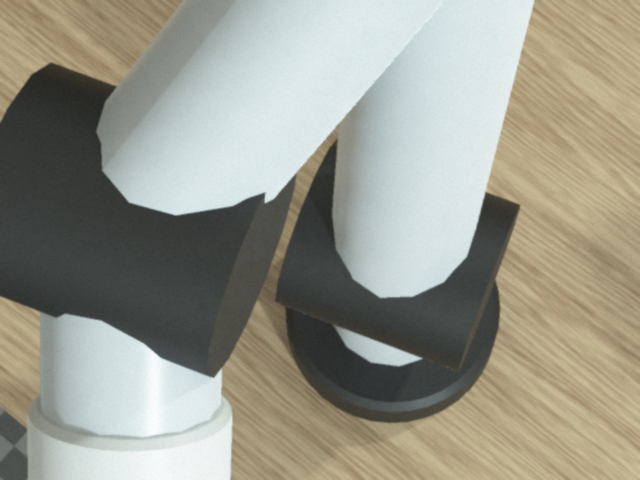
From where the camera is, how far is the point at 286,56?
0.620m

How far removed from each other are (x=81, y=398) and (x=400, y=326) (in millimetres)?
254

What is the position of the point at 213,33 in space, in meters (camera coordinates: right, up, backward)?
(-0.034, 0.066, -0.629)

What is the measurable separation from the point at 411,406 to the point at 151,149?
0.395 meters

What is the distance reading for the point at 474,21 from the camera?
66.3 centimetres

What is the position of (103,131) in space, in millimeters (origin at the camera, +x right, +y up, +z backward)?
(-73, 37, -667)

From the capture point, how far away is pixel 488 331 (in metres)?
1.024

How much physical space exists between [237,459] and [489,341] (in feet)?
0.481

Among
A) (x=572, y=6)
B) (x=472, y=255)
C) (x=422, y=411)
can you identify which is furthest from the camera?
(x=572, y=6)

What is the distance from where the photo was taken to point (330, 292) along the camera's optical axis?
91.7cm

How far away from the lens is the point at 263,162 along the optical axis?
2.127 ft

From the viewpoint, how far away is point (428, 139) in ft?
2.454

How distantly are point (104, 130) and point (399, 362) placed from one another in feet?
1.235

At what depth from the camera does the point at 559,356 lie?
105.6 centimetres

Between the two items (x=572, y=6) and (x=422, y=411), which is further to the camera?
(x=572, y=6)

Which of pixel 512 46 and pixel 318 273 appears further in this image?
pixel 318 273

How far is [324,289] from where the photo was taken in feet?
3.008

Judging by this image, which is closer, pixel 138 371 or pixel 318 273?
pixel 138 371

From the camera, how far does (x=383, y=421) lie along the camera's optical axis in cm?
103.8

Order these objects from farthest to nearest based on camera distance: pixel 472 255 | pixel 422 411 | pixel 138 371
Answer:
pixel 422 411
pixel 472 255
pixel 138 371

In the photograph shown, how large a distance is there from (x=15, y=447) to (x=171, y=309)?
3.939 ft

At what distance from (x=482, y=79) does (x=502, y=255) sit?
0.826 feet

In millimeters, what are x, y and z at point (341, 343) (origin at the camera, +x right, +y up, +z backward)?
(11, -54, -1022)
